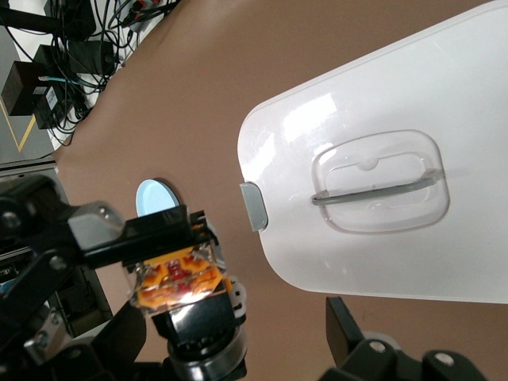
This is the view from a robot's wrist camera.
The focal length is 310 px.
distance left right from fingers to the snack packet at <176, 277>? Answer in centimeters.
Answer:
That's 4.7 cm to the left.
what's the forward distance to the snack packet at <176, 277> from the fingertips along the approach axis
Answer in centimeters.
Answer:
The snack packet at <176, 277> is 6.1 cm ahead.
